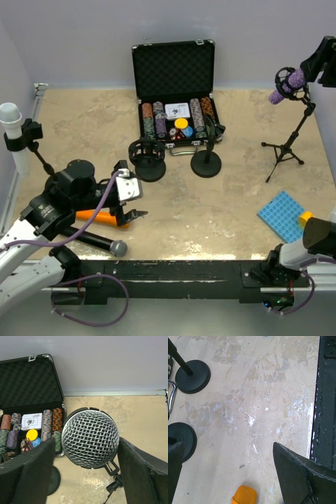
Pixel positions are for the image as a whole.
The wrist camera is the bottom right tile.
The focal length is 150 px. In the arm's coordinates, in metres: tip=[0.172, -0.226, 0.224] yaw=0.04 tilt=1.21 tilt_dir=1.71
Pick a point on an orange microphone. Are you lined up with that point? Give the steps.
Orange microphone: at (245, 495)
Spot straight below the gripper: (254, 463)
Offset right in the image ≈ -0.015 m
Offset up in the image ≈ -0.062 m
Image right, in the arm's axes = (cos(yaw), sin(yaw)) = (cos(0.04), sin(0.04)) = (0.999, 0.040)
Image up, in the arm's axes = (-sin(yaw), cos(yaw)) = (-0.040, 0.999)
Move = offset right * image right + offset up * image up = -0.015 * (0.999, 0.040) + (-0.062) * (-0.040, 0.999) = (-0.013, -0.063) m
Target = tip + move = (0.172, -0.226) + (-0.013, -0.063) = (0.159, -0.289) m
Length of the move = sqrt((-0.013)^2 + (-0.063)^2) = 0.064 m
Lined up (within 0.02 m)? 0.064 >= 0.02, so no
